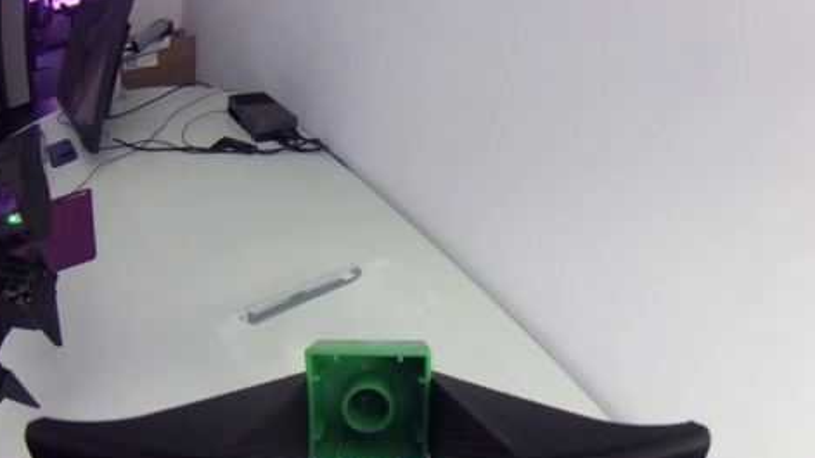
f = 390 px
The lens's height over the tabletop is 416 millimetres.
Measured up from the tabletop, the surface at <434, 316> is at 169 millimetres.
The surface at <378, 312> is 122 millimetres above the tabletop.
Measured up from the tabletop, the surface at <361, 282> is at 162 millimetres.
